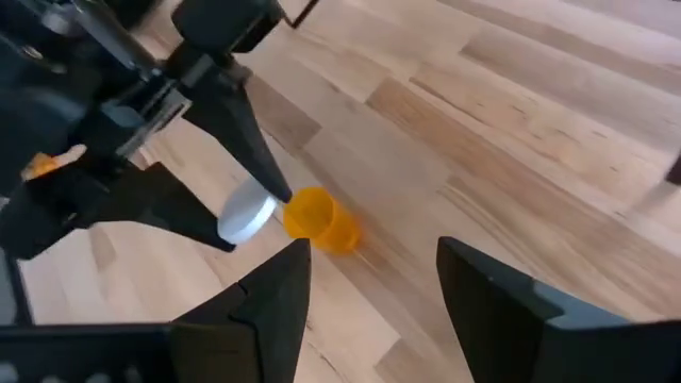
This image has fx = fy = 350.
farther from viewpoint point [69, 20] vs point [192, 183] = point [192, 183]
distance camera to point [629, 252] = 229 mm
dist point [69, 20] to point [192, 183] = 261 mm
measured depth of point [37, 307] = 419 mm
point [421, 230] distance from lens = 283 mm
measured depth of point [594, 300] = 226 mm
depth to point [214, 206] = 373 mm
